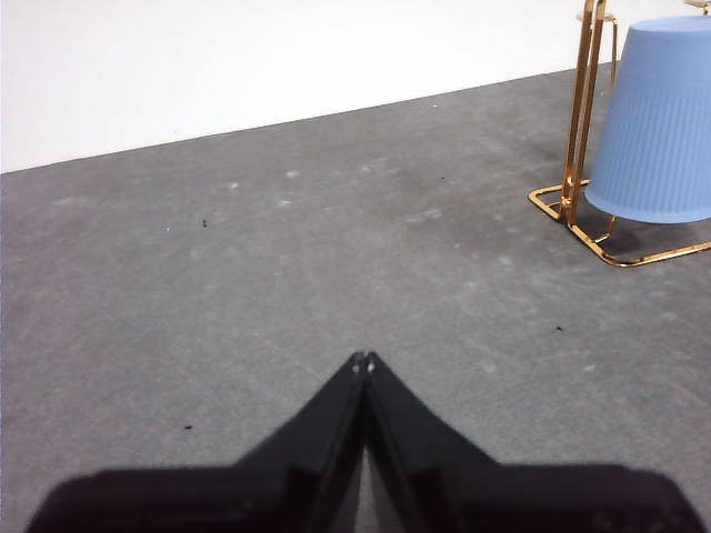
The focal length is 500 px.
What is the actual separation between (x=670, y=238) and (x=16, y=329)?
1.589 feet

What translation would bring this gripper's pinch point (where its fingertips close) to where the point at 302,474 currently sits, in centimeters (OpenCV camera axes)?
(-0.8, -0.1, -6.9)

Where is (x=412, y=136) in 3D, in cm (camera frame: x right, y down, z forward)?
(5.9, -16.0, 61.4)

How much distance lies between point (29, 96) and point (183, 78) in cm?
18.9

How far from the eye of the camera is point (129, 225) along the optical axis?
49.3 centimetres

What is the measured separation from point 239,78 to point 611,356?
0.590 meters

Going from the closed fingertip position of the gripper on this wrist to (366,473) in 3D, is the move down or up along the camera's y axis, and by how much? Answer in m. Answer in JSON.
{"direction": "down", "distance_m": 0.072}

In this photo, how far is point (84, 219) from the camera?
0.518 metres

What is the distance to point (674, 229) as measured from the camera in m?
0.381

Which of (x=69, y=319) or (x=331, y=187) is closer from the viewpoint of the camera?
(x=69, y=319)

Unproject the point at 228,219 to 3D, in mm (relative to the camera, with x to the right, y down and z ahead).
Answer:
(-130, -46, 483)

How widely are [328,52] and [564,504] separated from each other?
0.720 metres

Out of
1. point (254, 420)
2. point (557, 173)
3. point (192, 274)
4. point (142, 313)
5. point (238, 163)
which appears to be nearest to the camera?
point (254, 420)

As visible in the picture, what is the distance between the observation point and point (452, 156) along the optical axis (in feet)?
1.805

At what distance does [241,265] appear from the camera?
0.410 m

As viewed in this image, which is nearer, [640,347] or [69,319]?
[640,347]

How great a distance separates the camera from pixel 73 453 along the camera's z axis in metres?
0.272

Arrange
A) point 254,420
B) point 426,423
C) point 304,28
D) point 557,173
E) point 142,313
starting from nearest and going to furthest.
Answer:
point 426,423 → point 254,420 → point 142,313 → point 557,173 → point 304,28

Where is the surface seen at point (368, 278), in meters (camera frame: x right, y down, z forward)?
(0.003, 0.008, 0.376)

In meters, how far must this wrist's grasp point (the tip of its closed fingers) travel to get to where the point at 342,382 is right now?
0.023

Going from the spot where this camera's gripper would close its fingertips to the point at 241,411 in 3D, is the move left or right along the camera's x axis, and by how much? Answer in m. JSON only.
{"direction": "left", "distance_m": 0.068}

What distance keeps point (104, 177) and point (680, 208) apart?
59.8cm

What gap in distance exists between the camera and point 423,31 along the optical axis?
709 mm

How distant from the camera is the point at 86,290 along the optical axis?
1.329 feet

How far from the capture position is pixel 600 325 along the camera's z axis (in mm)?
305

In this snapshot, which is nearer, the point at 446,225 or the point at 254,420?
the point at 254,420

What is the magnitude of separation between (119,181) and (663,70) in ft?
1.824
